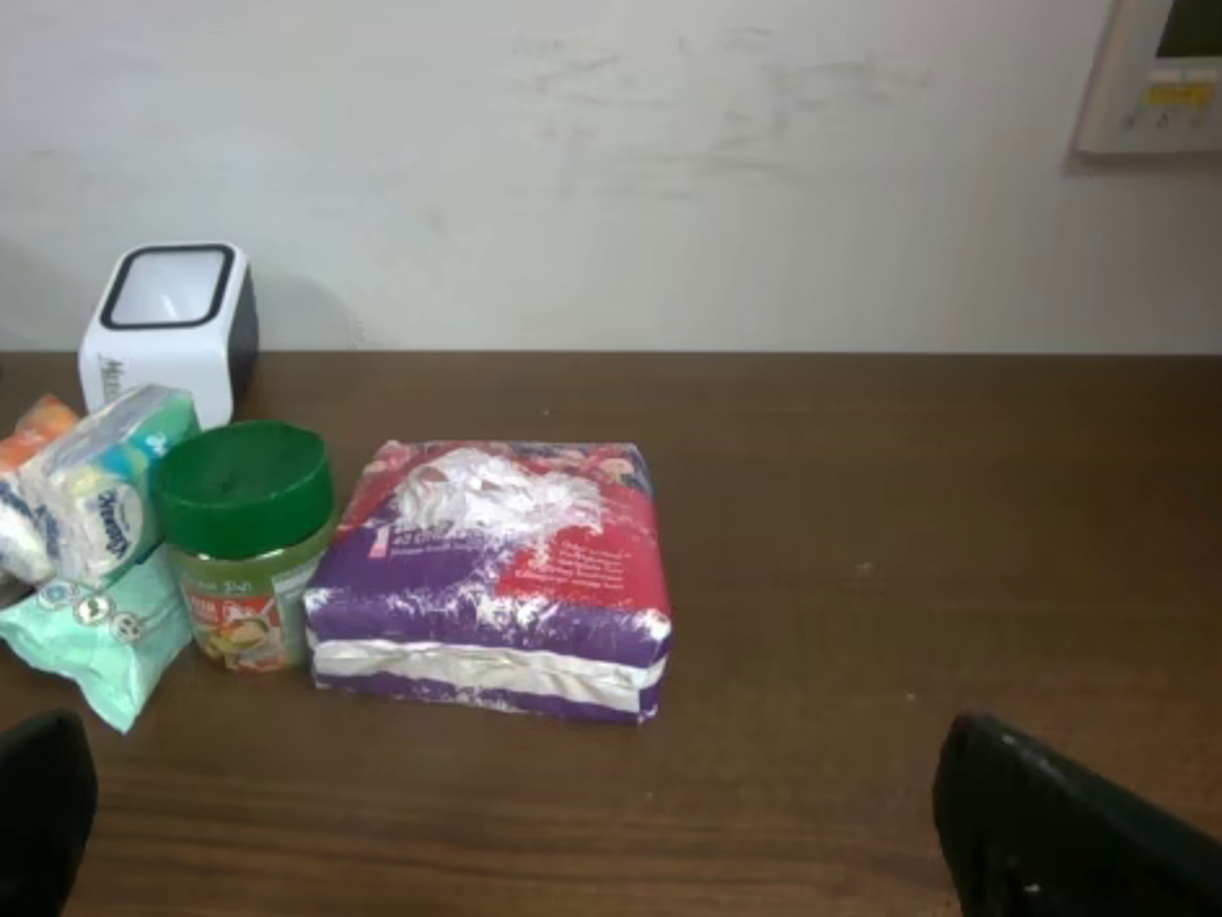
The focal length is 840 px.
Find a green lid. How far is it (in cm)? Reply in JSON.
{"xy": [239, 488], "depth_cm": 30.9}
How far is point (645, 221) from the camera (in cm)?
58.3
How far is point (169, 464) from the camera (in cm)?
32.3
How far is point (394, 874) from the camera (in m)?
0.265
